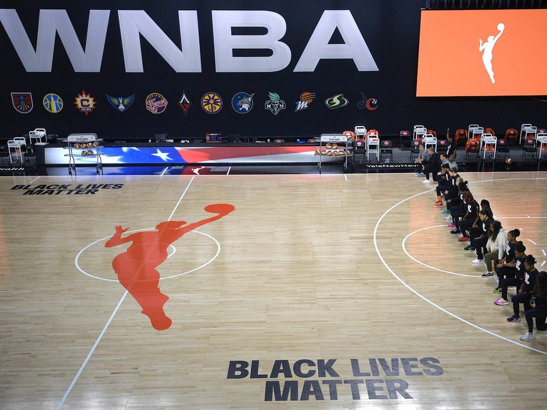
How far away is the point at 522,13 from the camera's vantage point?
68.1 feet

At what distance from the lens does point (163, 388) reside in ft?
25.3

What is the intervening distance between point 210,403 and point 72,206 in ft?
31.8

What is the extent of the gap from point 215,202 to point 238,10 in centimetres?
904

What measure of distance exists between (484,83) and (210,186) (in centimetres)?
1188

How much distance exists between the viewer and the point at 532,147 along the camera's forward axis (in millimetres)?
19656

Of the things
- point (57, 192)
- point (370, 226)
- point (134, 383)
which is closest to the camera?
point (134, 383)

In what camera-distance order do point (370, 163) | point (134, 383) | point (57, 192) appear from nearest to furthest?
point (134, 383), point (57, 192), point (370, 163)

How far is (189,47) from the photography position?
21.5 m

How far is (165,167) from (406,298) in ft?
39.3

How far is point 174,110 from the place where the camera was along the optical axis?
22.2m

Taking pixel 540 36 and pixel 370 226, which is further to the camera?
pixel 540 36

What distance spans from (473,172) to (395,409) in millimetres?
12890

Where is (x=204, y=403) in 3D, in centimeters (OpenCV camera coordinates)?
(-92, 267, 740)

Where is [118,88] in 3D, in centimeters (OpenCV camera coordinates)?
(-618, -466, 2195)

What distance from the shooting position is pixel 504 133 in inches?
884

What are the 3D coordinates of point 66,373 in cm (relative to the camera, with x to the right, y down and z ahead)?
(-302, 246, 803)

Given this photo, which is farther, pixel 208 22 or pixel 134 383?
pixel 208 22

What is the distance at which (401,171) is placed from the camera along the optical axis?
1873 centimetres

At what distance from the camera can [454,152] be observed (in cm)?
1574

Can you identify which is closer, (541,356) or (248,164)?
(541,356)

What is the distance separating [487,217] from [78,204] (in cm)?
1088

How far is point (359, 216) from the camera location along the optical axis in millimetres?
14320
